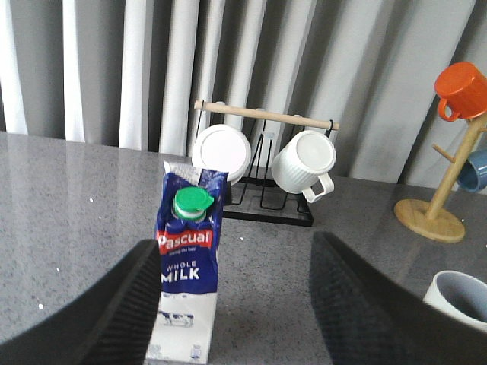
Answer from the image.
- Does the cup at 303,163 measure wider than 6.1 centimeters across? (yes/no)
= Yes.
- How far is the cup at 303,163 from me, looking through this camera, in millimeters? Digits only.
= 576
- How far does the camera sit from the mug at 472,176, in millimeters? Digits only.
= 712
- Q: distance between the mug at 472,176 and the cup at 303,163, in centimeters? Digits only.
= 36.6
